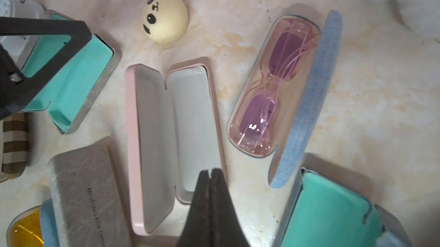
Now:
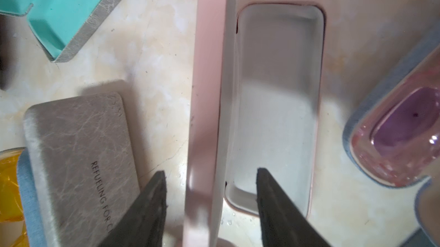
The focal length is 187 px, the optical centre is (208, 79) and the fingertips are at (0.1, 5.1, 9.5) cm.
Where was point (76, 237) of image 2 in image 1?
[78, 237]
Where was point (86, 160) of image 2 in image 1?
[83, 187]
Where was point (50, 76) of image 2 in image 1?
[61, 146]
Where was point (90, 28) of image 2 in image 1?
[86, 107]
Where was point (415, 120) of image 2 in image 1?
[269, 114]
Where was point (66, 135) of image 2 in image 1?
[71, 171]
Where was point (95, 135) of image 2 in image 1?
[89, 171]
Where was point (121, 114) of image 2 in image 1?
[106, 157]
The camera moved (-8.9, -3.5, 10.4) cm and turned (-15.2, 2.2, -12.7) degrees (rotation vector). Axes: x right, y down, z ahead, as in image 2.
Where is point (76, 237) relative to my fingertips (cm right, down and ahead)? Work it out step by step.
Match in image 1: (78, 237)
Lens distortion: small
Corrected for the turn = (78, 237) rotated by (15.2, -2.2, 12.7) degrees = (64, 142)
Disparity in y = 142 - 237 = -95 px
Pixels from centre = 142 - 79 = 63 px
Depth = (focal length × move down - pixels from centre × move ahead) / disparity = (187 × (-3.5) - 63 × 10.4) / (-95) = (-654.5 - 655.2) / (-95) = -1309.7 / (-95) = 13.8 cm
Right of the camera ≈ -9.7 cm
Down from the camera ≈ 10.9 cm
From the fingertips = (right, down, depth) - fingertips = (-9.7, 10.9, 13.8) - (0.1, 5.1, 9.5) = (-9.8, 5.8, 4.3) cm
Between the fingers? no
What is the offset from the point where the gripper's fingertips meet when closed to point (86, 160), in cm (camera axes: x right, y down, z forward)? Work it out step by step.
Match in image 1: (83, 187)
Lens distortion: small, but non-square pixels can throw off triangulation
Estimated depth ≈ 14.4 cm
Right of the camera ≈ -9.4 cm
Down from the camera ≈ 5.8 cm
From the fingertips = (right, down, depth) - fingertips = (-9.4, 5.8, 14.4) - (0.1, 5.1, 9.5) = (-9.5, 0.7, 4.9) cm
Between the fingers? no
